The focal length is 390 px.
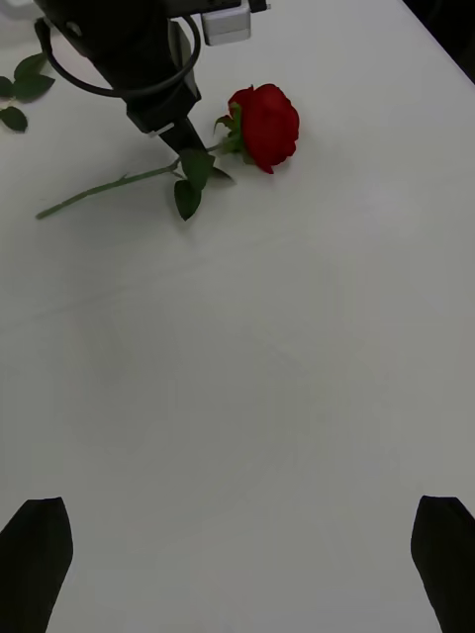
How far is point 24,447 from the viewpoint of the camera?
0.348 meters

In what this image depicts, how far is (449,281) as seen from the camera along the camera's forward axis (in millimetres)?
383

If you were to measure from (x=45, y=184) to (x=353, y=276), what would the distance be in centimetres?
37.2

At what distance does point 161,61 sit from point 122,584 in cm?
41.4

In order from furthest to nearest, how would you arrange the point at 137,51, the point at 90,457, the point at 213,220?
the point at 213,220 > the point at 90,457 > the point at 137,51

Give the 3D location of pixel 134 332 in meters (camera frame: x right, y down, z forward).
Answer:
(-0.097, 0.015, 0.383)

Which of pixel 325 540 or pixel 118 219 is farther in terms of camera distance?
pixel 118 219

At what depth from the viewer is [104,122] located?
493 mm

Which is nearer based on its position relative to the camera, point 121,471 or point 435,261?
point 121,471

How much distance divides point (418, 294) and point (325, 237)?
10.9cm

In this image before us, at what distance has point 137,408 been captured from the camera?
35.6 centimetres

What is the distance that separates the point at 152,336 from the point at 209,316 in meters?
0.059

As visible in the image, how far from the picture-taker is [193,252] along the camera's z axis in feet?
1.356

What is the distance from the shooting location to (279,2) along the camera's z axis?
56.4cm

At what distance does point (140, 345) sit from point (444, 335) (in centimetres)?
29.0

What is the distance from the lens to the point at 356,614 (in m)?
0.289

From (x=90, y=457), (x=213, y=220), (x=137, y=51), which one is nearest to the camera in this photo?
(x=137, y=51)

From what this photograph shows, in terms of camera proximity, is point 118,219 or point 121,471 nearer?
point 121,471

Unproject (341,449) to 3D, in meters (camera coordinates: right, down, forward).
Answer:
(0.094, 0.113, 0.332)

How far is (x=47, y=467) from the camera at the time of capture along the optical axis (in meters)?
0.341

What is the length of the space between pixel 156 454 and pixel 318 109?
440 mm

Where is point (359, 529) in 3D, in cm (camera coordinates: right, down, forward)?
(10.2, 17.0, 30.9)

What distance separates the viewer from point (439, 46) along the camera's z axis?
1.671ft
